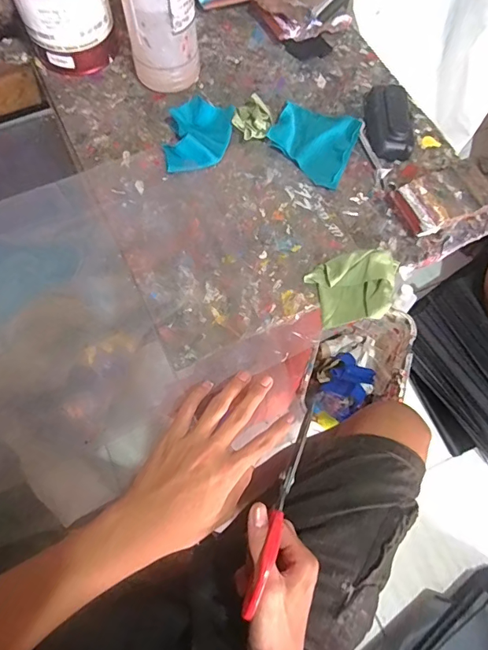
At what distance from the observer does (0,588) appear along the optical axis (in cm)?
34.2

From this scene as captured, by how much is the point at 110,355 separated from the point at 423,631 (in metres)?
0.83

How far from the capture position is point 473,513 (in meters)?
0.99

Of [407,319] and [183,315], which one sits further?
[407,319]

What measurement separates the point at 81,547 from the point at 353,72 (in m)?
0.63

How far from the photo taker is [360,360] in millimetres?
991

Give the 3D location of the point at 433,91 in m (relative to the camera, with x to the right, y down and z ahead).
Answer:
(0.366, -0.452, 0.859)

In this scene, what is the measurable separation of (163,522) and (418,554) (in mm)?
822

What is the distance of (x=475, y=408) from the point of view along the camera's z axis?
979 mm

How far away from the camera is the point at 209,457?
1.249 ft

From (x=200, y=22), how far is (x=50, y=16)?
0.671 feet

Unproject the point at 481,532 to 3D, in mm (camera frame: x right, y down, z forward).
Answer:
(523, 457, 977)

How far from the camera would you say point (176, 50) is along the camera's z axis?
0.53 m

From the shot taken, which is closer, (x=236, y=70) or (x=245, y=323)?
(x=245, y=323)

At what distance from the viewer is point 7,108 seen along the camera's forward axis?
25.20 inches

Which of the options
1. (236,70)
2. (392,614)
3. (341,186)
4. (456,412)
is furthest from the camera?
(456,412)

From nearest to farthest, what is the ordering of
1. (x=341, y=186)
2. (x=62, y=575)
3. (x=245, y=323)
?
1. (x=62, y=575)
2. (x=245, y=323)
3. (x=341, y=186)

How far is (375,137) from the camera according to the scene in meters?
0.55

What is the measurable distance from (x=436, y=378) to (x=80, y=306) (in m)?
0.84

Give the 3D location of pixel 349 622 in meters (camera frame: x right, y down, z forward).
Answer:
(0.106, 0.298, 0.445)

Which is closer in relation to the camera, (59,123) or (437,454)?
(59,123)

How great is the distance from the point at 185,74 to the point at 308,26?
181mm

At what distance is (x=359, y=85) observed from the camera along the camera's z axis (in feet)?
1.94
